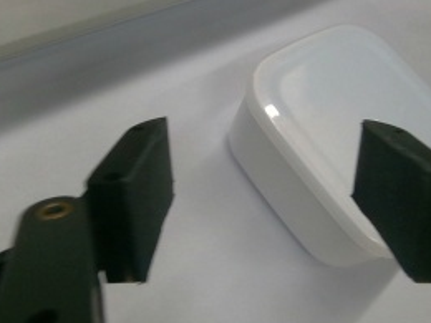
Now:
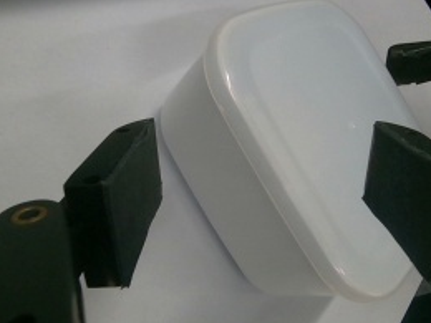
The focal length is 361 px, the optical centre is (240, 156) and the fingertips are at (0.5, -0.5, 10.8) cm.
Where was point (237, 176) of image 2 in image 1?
[285, 173]
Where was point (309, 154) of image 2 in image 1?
[337, 150]
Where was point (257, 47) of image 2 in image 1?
[285, 74]
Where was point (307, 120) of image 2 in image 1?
[333, 123]
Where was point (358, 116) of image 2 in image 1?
[387, 115]
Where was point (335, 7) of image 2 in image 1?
[358, 27]
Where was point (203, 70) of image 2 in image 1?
[246, 99]
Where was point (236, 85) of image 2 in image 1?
[270, 106]
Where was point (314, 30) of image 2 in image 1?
[337, 51]
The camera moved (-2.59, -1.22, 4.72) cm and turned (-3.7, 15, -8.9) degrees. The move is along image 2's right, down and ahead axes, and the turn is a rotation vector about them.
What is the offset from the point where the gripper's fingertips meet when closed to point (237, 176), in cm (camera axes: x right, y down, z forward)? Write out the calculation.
In image 1: (285, 173)
Lens distortion: small
With the camera's turn undone = (285, 173) rotated by (3.7, -15, 8.9) degrees = (189, 149)
Disparity in x = 189 - 237 = -48 px
Pixels from centre = 189 - 240 = -51 px
Depth = (focal length * move right - pixels from centre * move ahead) / disparity = (361 * (-2.59) - (-51) * 4.72) / (-48) = (-934.99 - (-240.72)) / (-48) = -694.27 / (-48) = 14.5 cm
Right of the camera = (x - centre x) * depth / focal length = (237 - 240) * 14.5 / 361 = -0.1 cm
Down from the camera = (y - centre y) * depth / focal length = (176 - 156) * 14.5 / 361 = 0.8 cm
From the fingertips = (right, down, depth) - fingertips = (-0.1, 0.8, 14.5) - (0.5, -0.5, 10.8) = (-0.6, 1.3, 3.7) cm
Would closing now pinch that exact spot? no
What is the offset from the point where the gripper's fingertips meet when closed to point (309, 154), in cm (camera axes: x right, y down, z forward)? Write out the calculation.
In image 1: (337, 150)
Lens distortion: small
With the camera's turn undone = (337, 150) rotated by (3.7, -15, 8.9) degrees = (242, 135)
Disparity in x = 242 - 309 = -67 px
Pixels from centre = 242 - 240 = 2 px
Depth = (focal length * move right - pixels from centre * move ahead) / disparity = (361 * (-2.59) - 2 * 4.72) / (-67) = (-934.99 - 9.44) / (-67) = -944.43 / (-67) = 14.1 cm
Right of the camera = (x - centre x) * depth / focal length = (309 - 240) * 14.1 / 361 = 2.7 cm
Down from the camera = (y - centre y) * depth / focal length = (154 - 156) * 14.1 / 361 = -0.1 cm
From the fingertips = (right, down, depth) - fingertips = (2.7, -0.1, 14.1) - (0.5, -0.5, 10.8) = (2.2, 0.4, 3.3) cm
Would closing now pinch that exact spot? no
